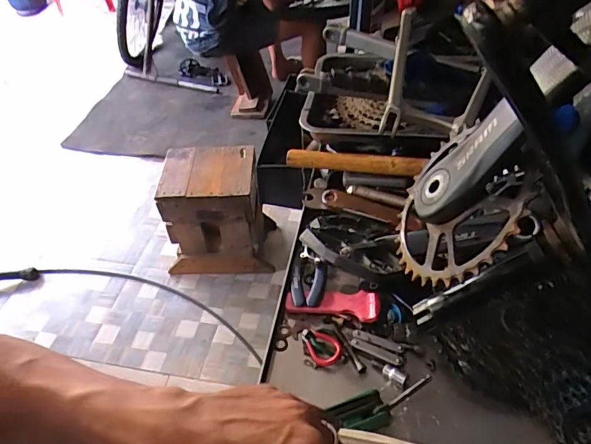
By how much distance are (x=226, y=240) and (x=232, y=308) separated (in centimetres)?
23.7

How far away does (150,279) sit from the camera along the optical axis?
1.667 meters

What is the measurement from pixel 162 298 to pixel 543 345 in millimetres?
1342

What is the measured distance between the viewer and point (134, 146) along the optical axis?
216.7 centimetres

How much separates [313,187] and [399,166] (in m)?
0.133

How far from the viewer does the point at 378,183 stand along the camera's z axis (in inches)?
27.35

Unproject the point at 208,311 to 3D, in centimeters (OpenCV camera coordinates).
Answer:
(-29.8, 30.7, 157.0)

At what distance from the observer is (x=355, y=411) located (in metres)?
0.486

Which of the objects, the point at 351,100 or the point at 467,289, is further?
the point at 351,100

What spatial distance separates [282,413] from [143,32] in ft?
8.970

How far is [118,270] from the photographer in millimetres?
1726

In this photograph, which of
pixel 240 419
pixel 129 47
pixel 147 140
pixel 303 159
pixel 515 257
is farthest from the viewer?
pixel 129 47

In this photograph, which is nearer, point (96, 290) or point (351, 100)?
point (351, 100)

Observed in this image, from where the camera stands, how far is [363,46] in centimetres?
83.6

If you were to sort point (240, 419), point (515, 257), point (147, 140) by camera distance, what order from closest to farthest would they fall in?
point (240, 419), point (515, 257), point (147, 140)

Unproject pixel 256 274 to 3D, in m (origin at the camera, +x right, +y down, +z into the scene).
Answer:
(-0.140, 0.187, 1.644)

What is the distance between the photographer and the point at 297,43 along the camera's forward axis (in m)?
2.102

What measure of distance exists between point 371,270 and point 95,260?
5.023 ft

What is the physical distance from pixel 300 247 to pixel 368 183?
0.156 m

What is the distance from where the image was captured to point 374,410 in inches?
18.97

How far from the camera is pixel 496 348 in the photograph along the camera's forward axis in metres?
0.505

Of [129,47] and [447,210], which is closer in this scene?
[447,210]

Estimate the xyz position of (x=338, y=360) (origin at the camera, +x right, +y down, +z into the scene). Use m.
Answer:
(0.051, 0.163, 0.540)
